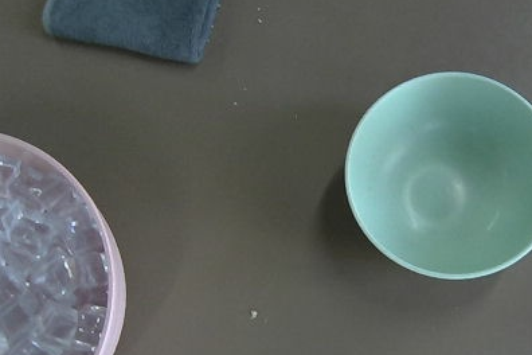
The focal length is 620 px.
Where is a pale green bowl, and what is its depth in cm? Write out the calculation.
Pixel: (454, 174)
Endpoints: (453, 73), (453, 279)
Size in pixels = 279 - 73 = 206 px
Actual size: about 13.2 cm
Depth = focal length * actual size / size in pixels = 620 * 13.2 / 206 = 39.7 cm
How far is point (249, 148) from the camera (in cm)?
45.4
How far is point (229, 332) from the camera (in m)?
0.430
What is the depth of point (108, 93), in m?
0.466
